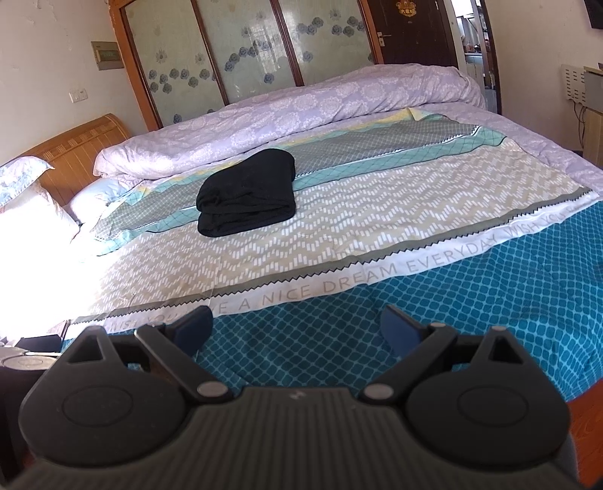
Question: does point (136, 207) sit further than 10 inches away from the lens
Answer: Yes.

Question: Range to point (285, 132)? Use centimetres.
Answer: 105.7

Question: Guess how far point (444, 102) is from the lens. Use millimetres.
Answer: 928

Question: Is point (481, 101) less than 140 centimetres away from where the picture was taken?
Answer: Yes.

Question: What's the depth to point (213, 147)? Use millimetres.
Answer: 1074

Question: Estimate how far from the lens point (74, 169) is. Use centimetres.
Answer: 114.4

